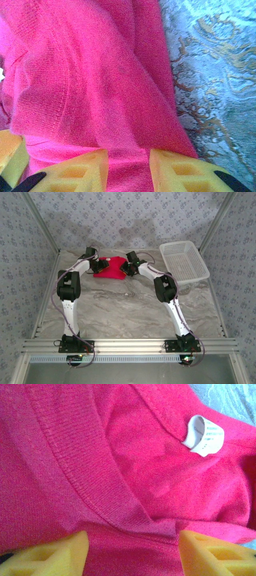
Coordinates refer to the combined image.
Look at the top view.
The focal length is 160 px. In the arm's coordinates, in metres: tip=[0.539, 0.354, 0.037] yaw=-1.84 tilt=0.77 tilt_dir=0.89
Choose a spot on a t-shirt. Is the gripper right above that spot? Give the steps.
T-shirt: pixel (88, 80)
Spot straight below the gripper: (130, 155)
Offset right in the picture ≈ -0.025 m
Offset up in the picture ≈ 0.045 m
Picture right, in the arm's axes = (cos(yaw), sin(yaw)) = (cos(-1.84), sin(-1.84)) = (-0.266, -0.964)
Picture up, in the arm's axes = (-sin(yaw), cos(yaw)) = (0.964, -0.266)
Move = offset right × picture right + offset up × picture up = -0.025 × (-0.266, -0.964) + 0.045 × (0.964, -0.266) = (0.050, 0.012) m
Target = tip + move = (0.539, 0.354) + (0.050, 0.012) = (0.589, 0.366) m
Distance to move = √(0.050² + 0.012²) = 0.051 m
Lined up (within 0.02 m)? 0.051 ≥ 0.02, so no
